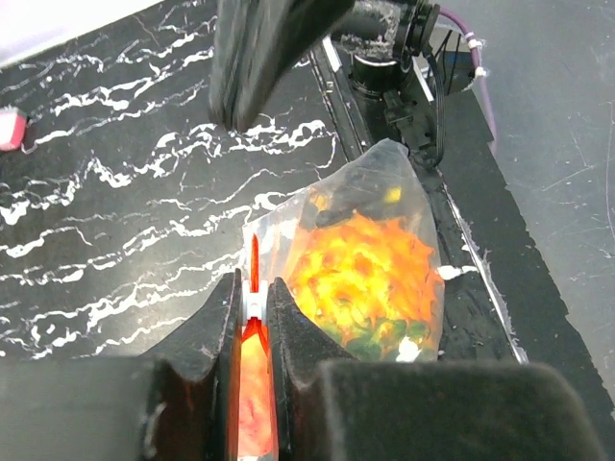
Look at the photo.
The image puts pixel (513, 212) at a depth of 42.0 cm.
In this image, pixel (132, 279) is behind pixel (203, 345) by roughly 36.1 cm.
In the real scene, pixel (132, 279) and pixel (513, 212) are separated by 39.9 cm, point to point.
